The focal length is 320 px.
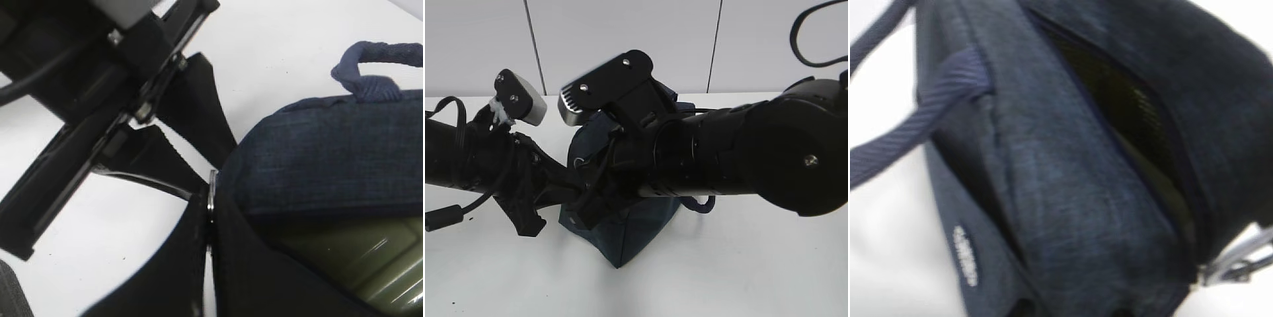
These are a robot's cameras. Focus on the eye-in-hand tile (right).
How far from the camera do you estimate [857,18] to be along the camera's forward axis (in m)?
0.32
